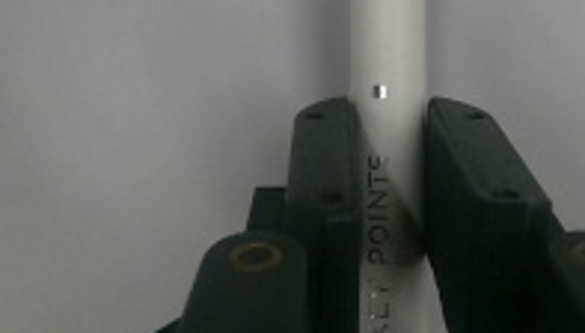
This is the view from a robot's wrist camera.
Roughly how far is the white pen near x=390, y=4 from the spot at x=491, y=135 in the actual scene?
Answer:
Approximately 0.9 in.
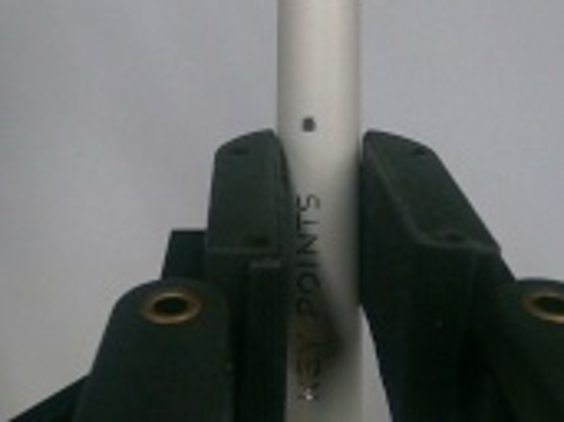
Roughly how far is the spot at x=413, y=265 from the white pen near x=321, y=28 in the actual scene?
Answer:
Approximately 1.5 in.
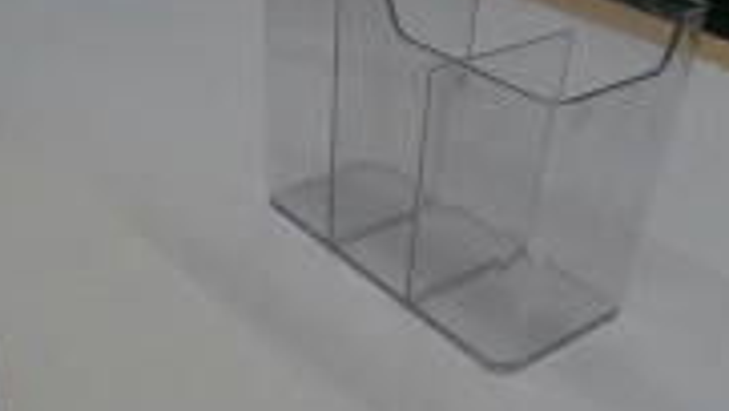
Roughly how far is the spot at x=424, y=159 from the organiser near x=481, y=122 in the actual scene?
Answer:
Approximately 1.1 in.
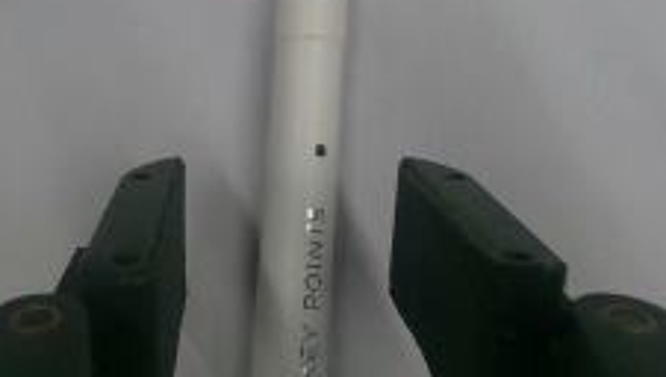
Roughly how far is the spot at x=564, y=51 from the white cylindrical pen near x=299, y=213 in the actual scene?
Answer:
Approximately 2.5 in.
